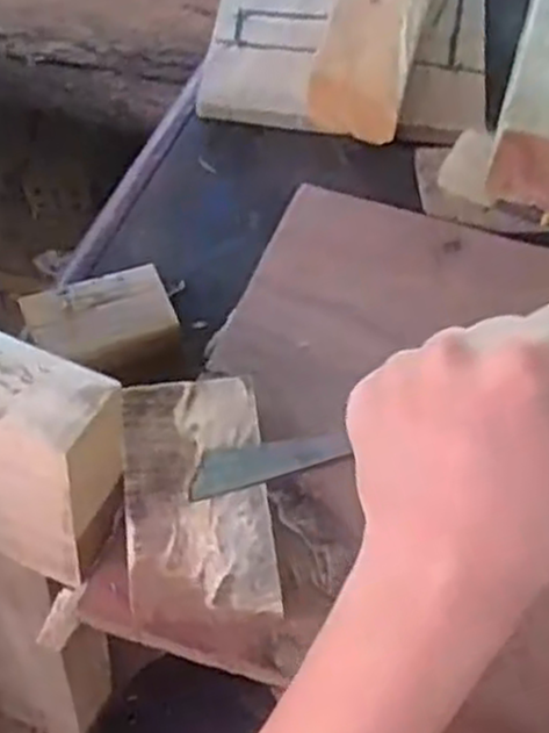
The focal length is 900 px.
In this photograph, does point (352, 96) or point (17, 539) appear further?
point (352, 96)

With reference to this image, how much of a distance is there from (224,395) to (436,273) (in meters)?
0.15

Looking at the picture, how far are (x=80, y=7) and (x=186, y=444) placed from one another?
2.576 ft

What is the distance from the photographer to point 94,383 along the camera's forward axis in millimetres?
337

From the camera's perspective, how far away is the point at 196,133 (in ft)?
1.82

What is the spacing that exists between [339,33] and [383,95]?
0.162 feet

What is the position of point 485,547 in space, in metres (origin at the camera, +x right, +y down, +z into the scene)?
(0.063, 0.054, 0.269)

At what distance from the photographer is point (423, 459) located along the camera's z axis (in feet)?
0.91

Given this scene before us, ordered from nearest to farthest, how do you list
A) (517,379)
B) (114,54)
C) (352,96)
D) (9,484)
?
(517,379) < (9,484) < (352,96) < (114,54)

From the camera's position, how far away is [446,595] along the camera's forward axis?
269mm

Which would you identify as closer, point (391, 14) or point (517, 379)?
point (517, 379)

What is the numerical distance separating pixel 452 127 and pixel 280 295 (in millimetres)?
170

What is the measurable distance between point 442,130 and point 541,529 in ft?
1.09

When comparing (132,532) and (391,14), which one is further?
(391,14)

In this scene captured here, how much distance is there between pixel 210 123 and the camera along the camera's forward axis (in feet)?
1.84

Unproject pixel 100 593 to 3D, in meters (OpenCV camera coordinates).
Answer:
(-0.073, 0.095, 0.377)

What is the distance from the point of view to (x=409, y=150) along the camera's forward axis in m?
0.55

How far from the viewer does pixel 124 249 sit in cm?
51.2

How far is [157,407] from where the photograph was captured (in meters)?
0.39

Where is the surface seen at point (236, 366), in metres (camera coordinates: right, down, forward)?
(-0.018, 0.000, 0.438)

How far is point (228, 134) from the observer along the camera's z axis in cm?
55.7

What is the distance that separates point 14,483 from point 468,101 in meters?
0.37

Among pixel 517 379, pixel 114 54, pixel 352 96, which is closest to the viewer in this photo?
pixel 517 379
